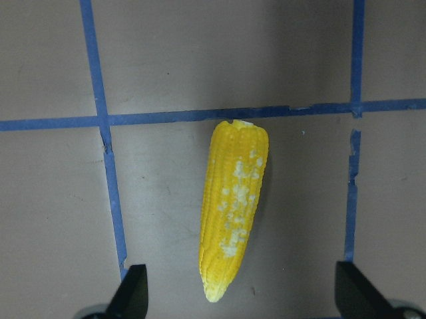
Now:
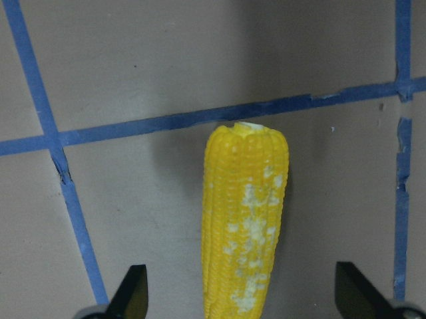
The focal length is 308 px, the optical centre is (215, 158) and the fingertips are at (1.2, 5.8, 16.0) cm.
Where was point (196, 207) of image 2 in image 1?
[200, 181]
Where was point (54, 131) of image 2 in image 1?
[105, 114]
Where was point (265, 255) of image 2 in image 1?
[246, 215]
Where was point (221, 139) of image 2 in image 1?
[223, 129]
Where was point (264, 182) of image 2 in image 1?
[249, 161]
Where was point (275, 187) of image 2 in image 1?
[257, 166]
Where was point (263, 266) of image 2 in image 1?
[244, 223]
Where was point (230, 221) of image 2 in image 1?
[224, 187]
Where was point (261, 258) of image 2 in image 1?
[243, 217]
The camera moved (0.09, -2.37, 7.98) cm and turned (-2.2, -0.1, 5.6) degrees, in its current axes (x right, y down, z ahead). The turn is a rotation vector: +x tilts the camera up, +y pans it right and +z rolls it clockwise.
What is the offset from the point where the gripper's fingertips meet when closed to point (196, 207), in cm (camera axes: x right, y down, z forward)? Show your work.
In image 1: (200, 181)
Lens distortion: small
Corrected for the turn = (200, 181) rotated by (2.2, 0.1, -5.6) degrees = (202, 170)
Parallax in y = 170 - 207 = -37 px
Pixels from centre = 170 - 158 = 12 px
Depth = (focal length × move down - pixels from centre × move ahead) / parallax = (308 × (-2.37) - 12 × 7.98) / (-37) = (-729.96 - 95.76) / (-37) = -825.72 / (-37) = 22.3 cm
Right of the camera = (x - centre x) × depth / focal length = (196 - 215) × 22.3 / 308 = -1.4 cm
Down from the camera = (y - centre y) × depth / focal length = (207 - 158) × 22.3 / 308 = 3.5 cm
Offset = (right, down, depth) - fingertips = (-1.4, 3.5, 22.3) - (1.2, 5.8, 16.0) = (-2.6, -2.3, 6.3) cm
Between the fingers? no
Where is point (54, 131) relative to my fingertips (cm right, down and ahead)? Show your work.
In image 1: (105, 114)
Lens distortion: small
Corrected for the turn = (105, 114) rotated by (2.2, 0.1, -5.6) degrees = (101, 113)
Parallax in x = 101 - 54 = 47 px
Pixels from centre = 101 - 215 = -114 px
Depth = (focal length × move right - pixels from centre × move ahead) / parallax = (308 × 0.09 - (-114) × 7.98) / 47 = (27.72 - (-909.72)) / 47 = 937.44 / 47 = 19.9 cm
Right of the camera = (x - centre x) × depth / focal length = (54 - 215) × 19.9 / 308 = -10.4 cm
Down from the camera = (y - centre y) × depth / focal length = (131 - 158) × 19.9 / 308 = -1.7 cm
Offset = (right, down, depth) - fingertips = (-10.4, -1.7, 19.9) - (1.2, 5.8, 16.0) = (-11.6, -7.5, 3.9) cm
Between the fingers? no
